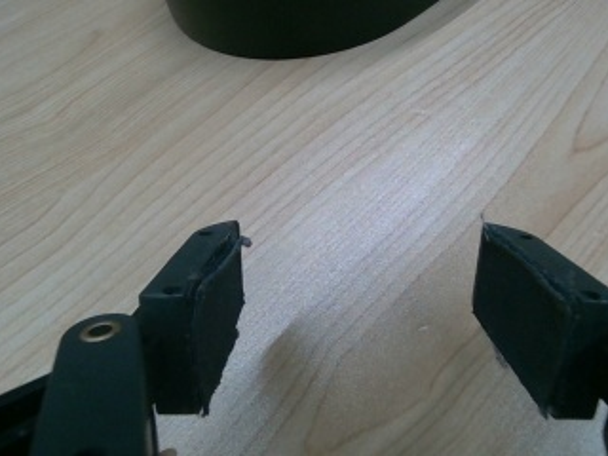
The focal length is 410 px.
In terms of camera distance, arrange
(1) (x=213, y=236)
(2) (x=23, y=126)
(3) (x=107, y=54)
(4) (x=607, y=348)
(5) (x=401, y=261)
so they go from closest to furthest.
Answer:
(4) (x=607, y=348) → (1) (x=213, y=236) → (5) (x=401, y=261) → (2) (x=23, y=126) → (3) (x=107, y=54)

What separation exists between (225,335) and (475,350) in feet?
0.220

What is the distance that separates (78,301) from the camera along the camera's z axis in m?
0.134

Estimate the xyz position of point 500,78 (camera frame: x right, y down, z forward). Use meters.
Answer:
(0.078, -0.059, 0.161)

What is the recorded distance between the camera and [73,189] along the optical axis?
161 mm

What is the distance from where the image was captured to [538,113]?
5.85 inches

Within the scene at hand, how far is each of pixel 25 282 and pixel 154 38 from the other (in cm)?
13.4

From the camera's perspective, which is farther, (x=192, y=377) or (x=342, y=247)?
(x=342, y=247)

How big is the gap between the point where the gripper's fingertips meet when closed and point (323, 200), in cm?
3.4

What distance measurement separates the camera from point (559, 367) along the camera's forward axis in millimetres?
67

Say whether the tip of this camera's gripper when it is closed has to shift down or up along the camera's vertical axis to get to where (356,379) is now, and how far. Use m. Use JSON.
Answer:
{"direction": "down", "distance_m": 0.033}

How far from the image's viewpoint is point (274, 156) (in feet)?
0.511

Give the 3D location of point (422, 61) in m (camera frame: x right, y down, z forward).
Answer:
(0.050, -0.070, 0.172)

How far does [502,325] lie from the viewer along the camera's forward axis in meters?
0.084

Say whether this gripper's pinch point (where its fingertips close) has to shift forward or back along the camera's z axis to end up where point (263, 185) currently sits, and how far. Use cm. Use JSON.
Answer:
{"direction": "forward", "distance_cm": 3.6}

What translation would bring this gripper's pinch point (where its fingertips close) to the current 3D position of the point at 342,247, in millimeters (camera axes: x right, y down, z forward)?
(-1, -1, 18)

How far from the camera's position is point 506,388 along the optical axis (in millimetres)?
102

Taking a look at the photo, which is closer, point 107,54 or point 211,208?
point 211,208

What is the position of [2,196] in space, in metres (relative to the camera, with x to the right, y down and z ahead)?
(-0.118, -0.012, 0.164)

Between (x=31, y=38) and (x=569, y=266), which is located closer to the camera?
(x=569, y=266)

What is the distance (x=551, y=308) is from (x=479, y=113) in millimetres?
104

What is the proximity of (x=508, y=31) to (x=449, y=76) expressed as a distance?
39 mm

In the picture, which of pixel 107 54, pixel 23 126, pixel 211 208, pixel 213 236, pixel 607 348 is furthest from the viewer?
pixel 107 54

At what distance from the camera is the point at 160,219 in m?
0.147

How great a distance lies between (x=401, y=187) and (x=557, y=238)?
0.050 meters

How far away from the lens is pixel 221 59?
0.633ft

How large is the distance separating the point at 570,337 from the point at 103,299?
12.7cm
